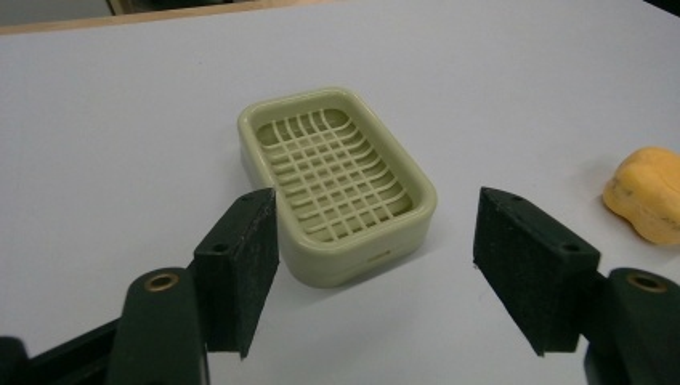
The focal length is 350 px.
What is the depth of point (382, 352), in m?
0.16
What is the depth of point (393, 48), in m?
0.34
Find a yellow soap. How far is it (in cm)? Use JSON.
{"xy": [640, 196], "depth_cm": 20.8}
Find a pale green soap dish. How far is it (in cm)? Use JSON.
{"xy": [324, 154], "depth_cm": 22.2}
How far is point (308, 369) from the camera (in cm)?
15.7
